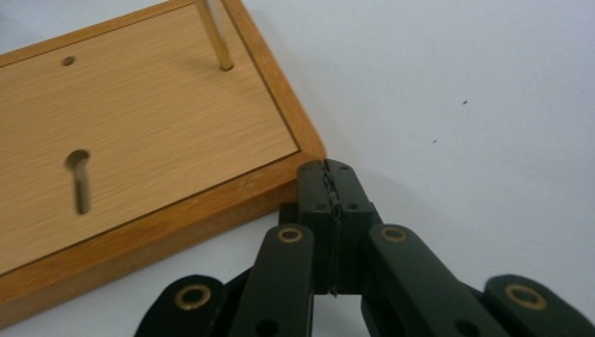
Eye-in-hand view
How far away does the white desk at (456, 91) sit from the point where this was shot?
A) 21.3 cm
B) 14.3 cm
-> B)
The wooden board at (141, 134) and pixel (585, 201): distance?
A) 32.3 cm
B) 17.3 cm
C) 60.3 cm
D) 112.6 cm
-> B)
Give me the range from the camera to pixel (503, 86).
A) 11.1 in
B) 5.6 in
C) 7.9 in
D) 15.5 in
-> B)
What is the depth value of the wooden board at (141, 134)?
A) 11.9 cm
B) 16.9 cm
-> A)
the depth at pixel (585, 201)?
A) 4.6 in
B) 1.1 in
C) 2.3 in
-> A)
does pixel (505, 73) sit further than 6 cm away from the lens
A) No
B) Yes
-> B)
